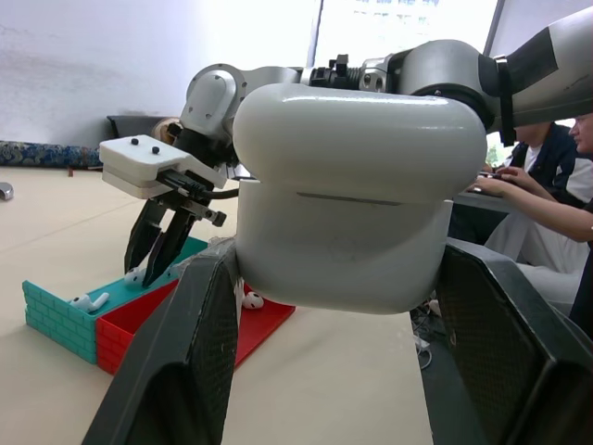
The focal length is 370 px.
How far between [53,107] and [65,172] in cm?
29.8

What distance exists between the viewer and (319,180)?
0.255 feet

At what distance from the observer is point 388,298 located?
0.087 metres

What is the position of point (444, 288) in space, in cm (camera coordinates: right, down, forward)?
(3.6, 1.6, 8.9)

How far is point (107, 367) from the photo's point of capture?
0.229 metres

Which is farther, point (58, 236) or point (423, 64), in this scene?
point (58, 236)

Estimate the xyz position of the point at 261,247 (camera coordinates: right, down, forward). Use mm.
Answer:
(-8, 5, 90)

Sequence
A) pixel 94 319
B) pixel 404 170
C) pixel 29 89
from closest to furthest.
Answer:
pixel 404 170 → pixel 94 319 → pixel 29 89

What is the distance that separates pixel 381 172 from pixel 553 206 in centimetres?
112.6

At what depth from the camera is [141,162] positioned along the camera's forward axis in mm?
241

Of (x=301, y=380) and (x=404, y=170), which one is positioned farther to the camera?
(x=301, y=380)

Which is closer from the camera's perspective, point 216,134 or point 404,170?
point 404,170

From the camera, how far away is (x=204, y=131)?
1.015ft

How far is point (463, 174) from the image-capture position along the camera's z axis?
0.073 meters

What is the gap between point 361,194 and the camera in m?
0.080

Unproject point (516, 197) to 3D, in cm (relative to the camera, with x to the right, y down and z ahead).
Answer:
(64.0, -7.8, 104.3)

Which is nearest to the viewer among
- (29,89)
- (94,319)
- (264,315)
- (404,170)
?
(404,170)

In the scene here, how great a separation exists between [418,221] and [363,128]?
0.026 meters

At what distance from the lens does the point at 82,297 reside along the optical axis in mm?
274

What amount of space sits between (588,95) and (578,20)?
0.172ft

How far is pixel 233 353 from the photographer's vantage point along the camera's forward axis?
8.5 cm

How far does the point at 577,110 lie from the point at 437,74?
0.362ft

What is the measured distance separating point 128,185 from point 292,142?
21.4cm
